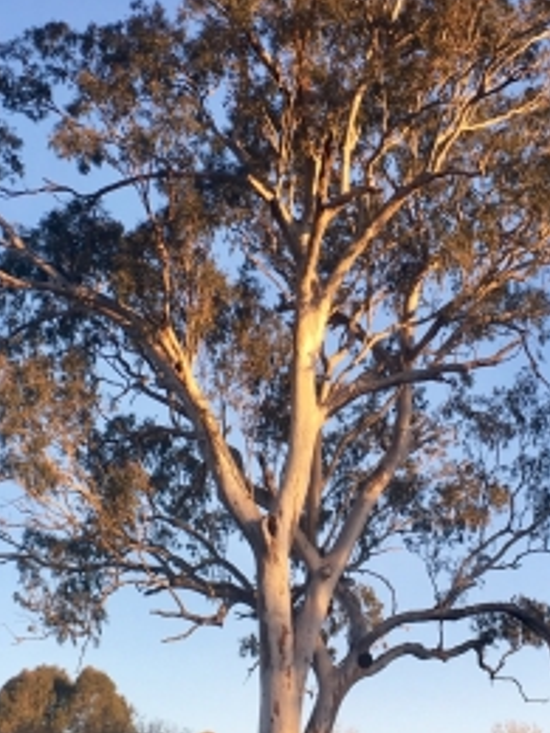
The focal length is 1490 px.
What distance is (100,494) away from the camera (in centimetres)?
2293

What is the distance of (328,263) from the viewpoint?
2403 centimetres

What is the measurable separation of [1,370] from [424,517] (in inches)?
296

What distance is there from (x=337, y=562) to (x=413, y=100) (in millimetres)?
6831

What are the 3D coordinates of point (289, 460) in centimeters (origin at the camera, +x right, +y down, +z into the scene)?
(21, 136, 2155)

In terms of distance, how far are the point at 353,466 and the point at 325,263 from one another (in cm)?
393

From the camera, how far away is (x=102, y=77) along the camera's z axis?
22418mm

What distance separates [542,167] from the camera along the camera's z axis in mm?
22486

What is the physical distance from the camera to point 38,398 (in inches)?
907

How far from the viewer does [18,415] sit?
22.9m

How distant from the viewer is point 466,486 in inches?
987

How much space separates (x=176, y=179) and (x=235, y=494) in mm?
4871

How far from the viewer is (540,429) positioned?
25.4 meters

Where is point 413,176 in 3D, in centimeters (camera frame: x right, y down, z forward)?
(208, -287, 2232)

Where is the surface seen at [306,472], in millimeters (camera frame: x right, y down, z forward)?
(452, 1526, 21607)

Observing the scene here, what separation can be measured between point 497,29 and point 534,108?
160cm

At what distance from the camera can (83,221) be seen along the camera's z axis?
23.1 m

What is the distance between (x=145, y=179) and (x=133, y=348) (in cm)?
313
